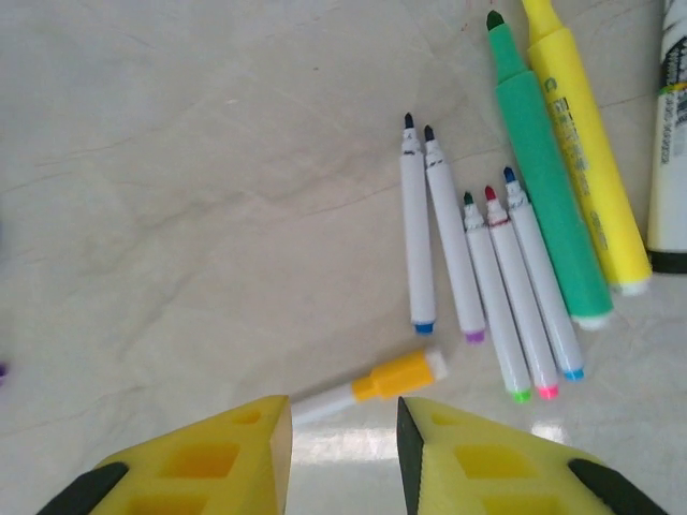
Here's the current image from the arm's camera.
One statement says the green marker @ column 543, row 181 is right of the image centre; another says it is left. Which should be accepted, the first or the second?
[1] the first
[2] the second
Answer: [1]
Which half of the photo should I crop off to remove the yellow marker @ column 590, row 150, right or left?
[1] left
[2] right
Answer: [2]
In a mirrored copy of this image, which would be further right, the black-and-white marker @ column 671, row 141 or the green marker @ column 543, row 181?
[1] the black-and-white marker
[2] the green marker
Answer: [2]
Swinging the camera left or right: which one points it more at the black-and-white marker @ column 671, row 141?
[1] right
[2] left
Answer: [1]
